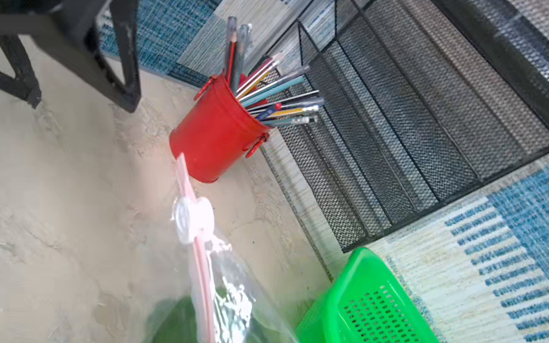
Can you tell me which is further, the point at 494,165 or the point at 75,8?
the point at 494,165

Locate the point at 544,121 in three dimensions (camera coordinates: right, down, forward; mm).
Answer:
(323, -53, 466)

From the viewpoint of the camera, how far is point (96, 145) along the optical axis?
0.308 meters

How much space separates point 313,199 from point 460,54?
0.298m

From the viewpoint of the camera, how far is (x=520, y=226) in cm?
49.6

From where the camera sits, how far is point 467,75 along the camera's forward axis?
0.538 meters

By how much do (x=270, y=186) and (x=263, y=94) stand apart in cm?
19.6

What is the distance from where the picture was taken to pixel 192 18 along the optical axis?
537mm

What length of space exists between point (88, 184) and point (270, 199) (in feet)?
1.094

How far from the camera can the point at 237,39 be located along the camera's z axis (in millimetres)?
340

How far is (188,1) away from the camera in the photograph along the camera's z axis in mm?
509

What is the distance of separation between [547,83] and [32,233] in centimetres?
58.7

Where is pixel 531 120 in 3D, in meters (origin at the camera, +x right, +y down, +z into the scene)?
(0.330, -0.058, 0.497)

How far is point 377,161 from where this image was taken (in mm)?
575

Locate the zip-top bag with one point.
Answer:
(270,340)

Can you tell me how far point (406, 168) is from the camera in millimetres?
554

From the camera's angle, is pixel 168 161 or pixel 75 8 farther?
pixel 168 161

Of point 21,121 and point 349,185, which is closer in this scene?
point 21,121
